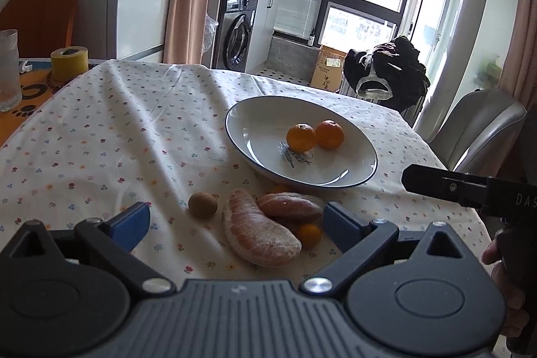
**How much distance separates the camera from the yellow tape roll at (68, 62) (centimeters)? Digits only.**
44.5

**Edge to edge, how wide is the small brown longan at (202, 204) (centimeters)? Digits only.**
2.9

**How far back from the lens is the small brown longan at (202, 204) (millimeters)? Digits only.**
253

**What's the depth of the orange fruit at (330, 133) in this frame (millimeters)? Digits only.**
377

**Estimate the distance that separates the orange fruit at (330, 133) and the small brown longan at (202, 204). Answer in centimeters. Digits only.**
21.7

